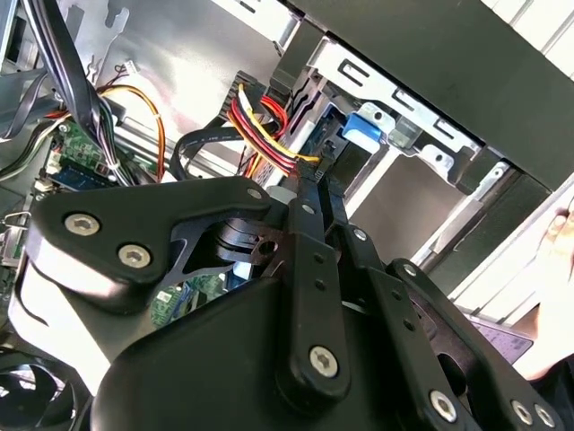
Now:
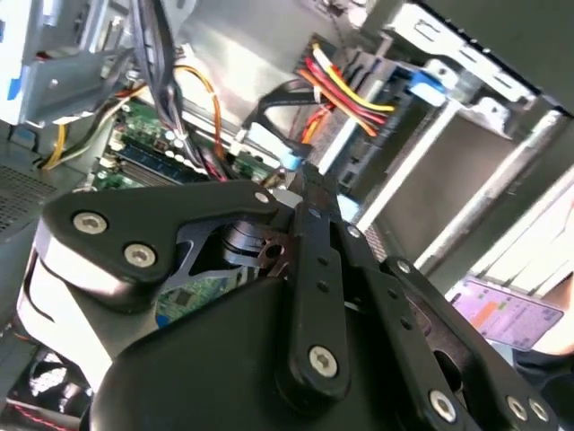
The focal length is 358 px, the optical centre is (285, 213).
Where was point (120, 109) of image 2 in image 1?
[56, 129]
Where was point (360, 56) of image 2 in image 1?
[308, 83]
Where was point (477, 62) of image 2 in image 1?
[414, 109]
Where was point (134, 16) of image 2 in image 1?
[38, 39]
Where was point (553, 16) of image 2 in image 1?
[494, 64]
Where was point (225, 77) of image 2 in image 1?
[174, 97]
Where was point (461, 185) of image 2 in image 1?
[413, 228]
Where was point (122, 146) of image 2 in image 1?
[57, 170]
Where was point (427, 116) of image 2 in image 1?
[366, 161]
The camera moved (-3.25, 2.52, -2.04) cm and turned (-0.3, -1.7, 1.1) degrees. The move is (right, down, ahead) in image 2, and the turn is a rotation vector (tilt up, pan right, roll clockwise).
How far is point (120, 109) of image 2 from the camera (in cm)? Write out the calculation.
Same point in image 1: (56, 129)
Lens distortion: small
Corrected for the turn = (56, 129) rotated by (0.3, 1.7, -1.1) degrees = (69, 133)
Shift in x = 69 - 120 = -51 px
Pixels from centre = 69 - 285 = -216 px
Depth = (focal length * move right - pixels from centre * move ahead) / shift = (358 * (-3.25) - (-216) * (-2.04)) / (-51) = (-1163.5 - 440.64) / (-51) = -1604.14 / (-51) = 31.5 cm
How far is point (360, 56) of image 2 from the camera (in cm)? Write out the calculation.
Same point in image 1: (308, 83)
Lens distortion: small
Corrected for the turn = (308, 83) rotated by (0.3, 1.7, -1.1) degrees = (316, 80)
Shift in x = 316 - 360 = -44 px
Pixels from centre = 316 - 285 = 31 px
Depth = (focal length * move right - pixels from centre * move ahead) / shift = (358 * (-3.25) - 31 * (-2.04)) / (-44) = (-1163.5 - (-63.24)) / (-44) = -1100.26 / (-44) = 25.0 cm
